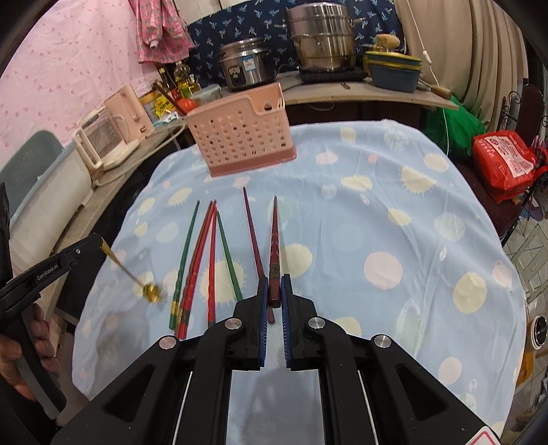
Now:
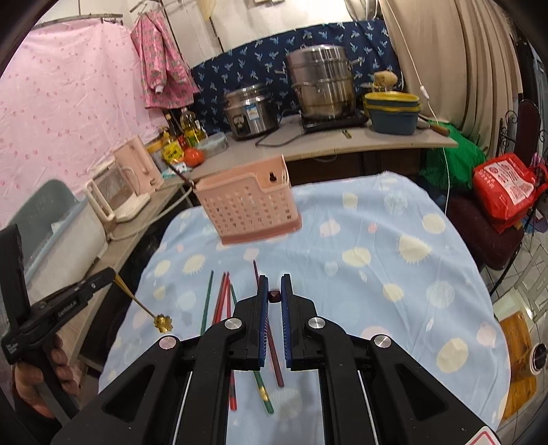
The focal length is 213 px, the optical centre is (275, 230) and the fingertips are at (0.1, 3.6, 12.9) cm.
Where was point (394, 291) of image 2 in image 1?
[400, 216]
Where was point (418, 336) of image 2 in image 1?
[431, 266]
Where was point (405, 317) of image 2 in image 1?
[415, 242]
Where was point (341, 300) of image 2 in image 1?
[341, 222]
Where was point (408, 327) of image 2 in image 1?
[419, 255]
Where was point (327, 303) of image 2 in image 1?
[326, 224]
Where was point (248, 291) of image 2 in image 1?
[236, 218]
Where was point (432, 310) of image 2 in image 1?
[443, 240]
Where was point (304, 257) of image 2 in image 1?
[299, 181]
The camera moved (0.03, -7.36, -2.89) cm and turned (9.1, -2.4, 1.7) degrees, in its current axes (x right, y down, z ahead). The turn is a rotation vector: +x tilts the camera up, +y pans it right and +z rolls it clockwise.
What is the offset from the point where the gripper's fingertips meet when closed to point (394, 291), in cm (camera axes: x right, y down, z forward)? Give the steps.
Same point in image 1: (400, 216)
Lens distortion: too large to triangulate
Estimated depth ~ 26.2 cm
Right of the camera ~ 17.1 cm
Down from the camera ~ 8.9 cm
From the fingertips = (right, down, depth) - fingertips = (17.1, 8.9, 26.2) - (0.1, 3.6, 12.9) = (17.0, 5.3, 13.3) cm
Between the fingers? no
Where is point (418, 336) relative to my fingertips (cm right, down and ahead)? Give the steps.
Same point in image 1: (431, 266)
Lens distortion: too large to triangulate
Estimated depth ~ 20.4 cm
Right of the camera ~ 18.6 cm
Down from the camera ~ 13.8 cm
From the fingertips = (right, down, depth) - fingertips = (18.6, 13.8, 20.4) - (0.1, 3.6, 12.9) = (18.5, 10.2, 7.5) cm
Between the fingers? no
